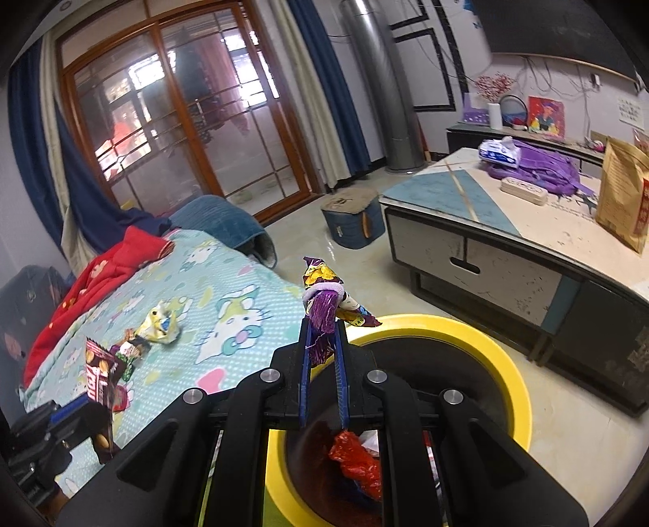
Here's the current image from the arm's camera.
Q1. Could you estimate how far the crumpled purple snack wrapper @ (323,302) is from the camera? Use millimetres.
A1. about 120 mm

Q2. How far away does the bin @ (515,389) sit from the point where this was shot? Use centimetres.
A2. about 16.2 cm

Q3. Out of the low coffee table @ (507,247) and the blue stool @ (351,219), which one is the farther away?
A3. the blue stool

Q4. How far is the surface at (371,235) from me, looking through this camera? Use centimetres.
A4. about 132.8 cm

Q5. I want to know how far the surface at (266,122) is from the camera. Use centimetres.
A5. about 183.7 cm

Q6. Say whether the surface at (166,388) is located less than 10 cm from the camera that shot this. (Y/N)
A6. N

